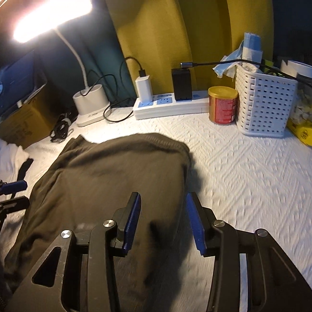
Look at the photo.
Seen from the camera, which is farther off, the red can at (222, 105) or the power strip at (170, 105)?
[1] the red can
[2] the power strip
2
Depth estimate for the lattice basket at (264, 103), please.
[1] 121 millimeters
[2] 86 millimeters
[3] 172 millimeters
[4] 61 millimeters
3
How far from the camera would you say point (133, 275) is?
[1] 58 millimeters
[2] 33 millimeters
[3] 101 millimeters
3
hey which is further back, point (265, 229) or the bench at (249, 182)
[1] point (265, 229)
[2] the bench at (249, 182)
2
